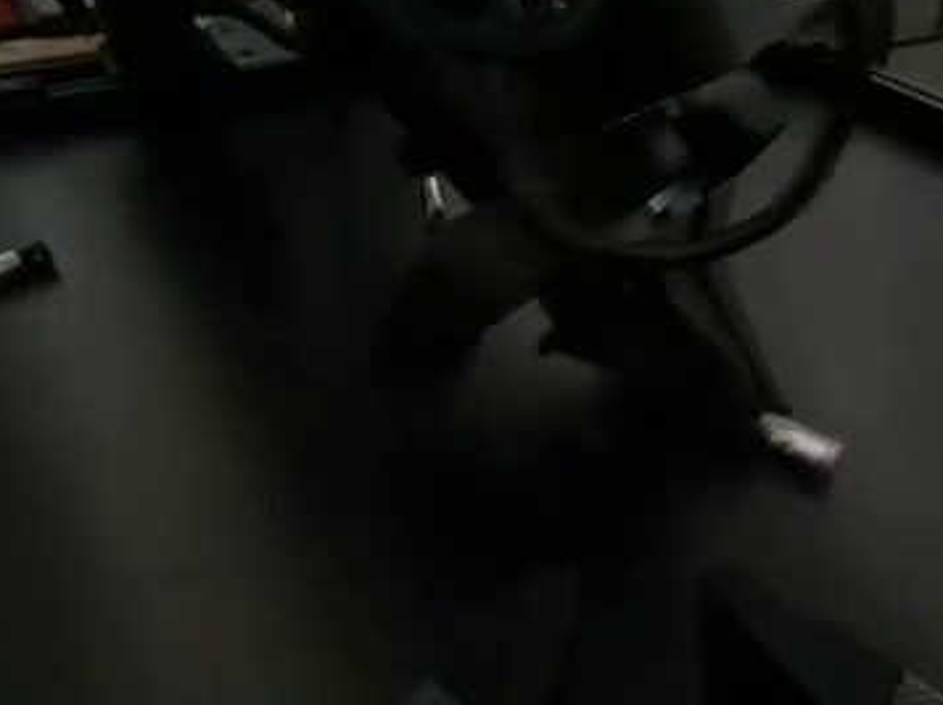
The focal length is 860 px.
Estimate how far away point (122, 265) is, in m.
0.355
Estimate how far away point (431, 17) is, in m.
0.233
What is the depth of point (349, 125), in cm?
47.3
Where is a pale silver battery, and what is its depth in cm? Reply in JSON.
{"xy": [793, 439], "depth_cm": 27.8}
